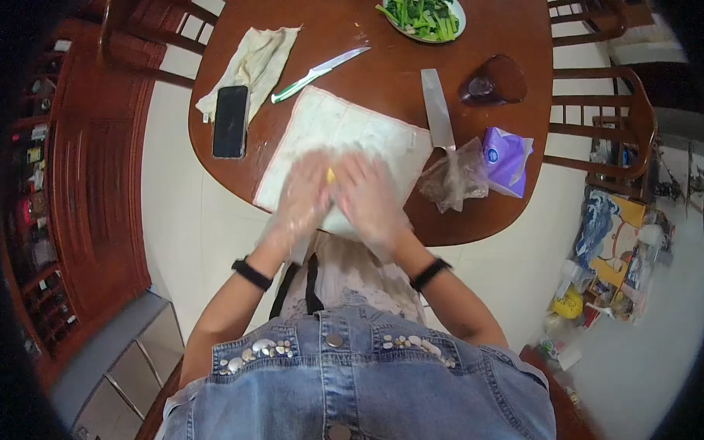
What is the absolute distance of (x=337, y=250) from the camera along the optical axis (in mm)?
558

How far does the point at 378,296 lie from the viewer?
0.405m

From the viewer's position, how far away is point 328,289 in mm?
409

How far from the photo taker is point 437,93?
39.7 centimetres

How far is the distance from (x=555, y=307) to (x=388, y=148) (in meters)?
2.060

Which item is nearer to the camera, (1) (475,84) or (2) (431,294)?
(2) (431,294)

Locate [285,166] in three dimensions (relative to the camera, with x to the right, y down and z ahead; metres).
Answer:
(-0.127, -0.100, 0.430)

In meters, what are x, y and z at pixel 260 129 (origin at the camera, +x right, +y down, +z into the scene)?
(-0.180, -0.175, 0.415)

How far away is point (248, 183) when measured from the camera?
43.9 cm

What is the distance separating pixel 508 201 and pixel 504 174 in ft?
0.365

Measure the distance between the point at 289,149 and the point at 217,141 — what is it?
0.525 ft

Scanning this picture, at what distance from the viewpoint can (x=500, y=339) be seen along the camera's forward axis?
0.860 ft

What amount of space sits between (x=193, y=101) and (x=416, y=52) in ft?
1.586

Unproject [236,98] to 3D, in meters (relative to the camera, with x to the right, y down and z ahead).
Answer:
(-0.230, -0.237, 0.383)

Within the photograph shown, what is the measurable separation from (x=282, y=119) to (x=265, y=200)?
0.161 m

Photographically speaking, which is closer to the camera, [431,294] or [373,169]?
[431,294]

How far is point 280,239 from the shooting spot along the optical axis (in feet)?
1.190

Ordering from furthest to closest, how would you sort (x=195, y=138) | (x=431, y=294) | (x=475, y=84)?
(x=195, y=138) → (x=475, y=84) → (x=431, y=294)

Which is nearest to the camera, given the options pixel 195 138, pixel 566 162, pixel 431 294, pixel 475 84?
pixel 431 294

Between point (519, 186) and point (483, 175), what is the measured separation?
0.288 ft

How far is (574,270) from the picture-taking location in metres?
1.219

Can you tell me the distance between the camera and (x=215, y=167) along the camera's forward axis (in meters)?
0.436
